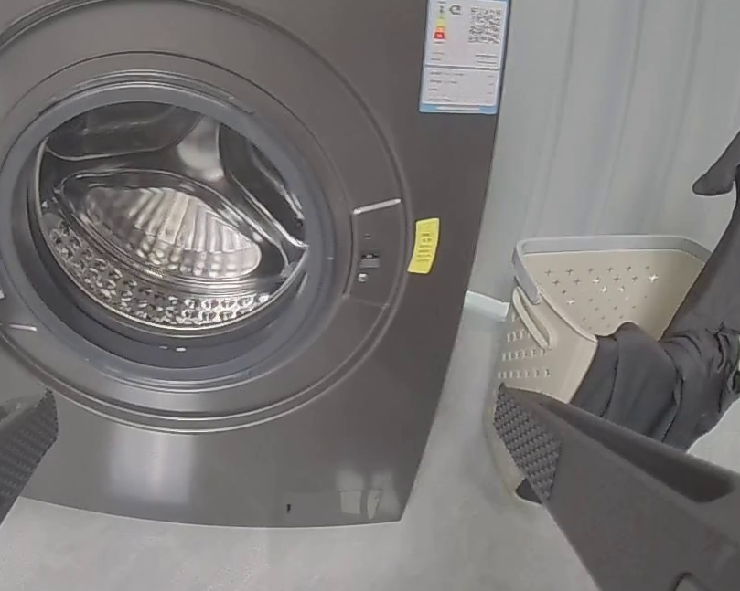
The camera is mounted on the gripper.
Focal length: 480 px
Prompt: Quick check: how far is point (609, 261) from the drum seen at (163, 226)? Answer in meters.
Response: 0.734 meters

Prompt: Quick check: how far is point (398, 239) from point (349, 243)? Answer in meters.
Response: 0.043 meters

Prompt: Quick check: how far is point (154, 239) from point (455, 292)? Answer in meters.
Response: 0.457 meters

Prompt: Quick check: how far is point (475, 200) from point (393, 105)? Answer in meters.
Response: 0.115 meters

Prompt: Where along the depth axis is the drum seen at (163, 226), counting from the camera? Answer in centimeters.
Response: 67.4 centimeters

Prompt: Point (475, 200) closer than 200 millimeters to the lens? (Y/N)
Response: N

